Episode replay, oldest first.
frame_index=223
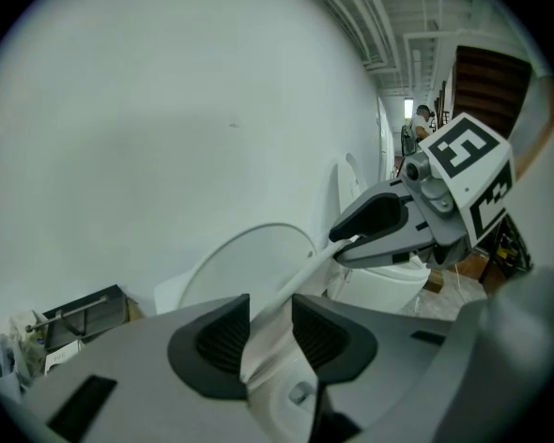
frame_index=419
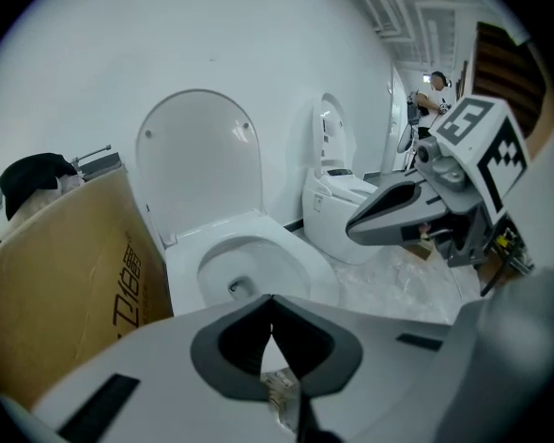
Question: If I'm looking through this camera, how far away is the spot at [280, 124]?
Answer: 0.708 m.

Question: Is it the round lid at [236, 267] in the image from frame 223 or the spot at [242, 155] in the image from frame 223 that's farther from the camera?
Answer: The spot at [242, 155] in the image from frame 223.

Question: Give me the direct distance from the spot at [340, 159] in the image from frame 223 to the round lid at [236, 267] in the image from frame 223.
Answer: 0.824 m.

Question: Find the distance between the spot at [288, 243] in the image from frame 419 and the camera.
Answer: 0.411 m.

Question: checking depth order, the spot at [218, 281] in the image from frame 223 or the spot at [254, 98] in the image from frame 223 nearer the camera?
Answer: The spot at [218, 281] in the image from frame 223.

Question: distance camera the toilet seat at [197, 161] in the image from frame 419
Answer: 0.343 m.

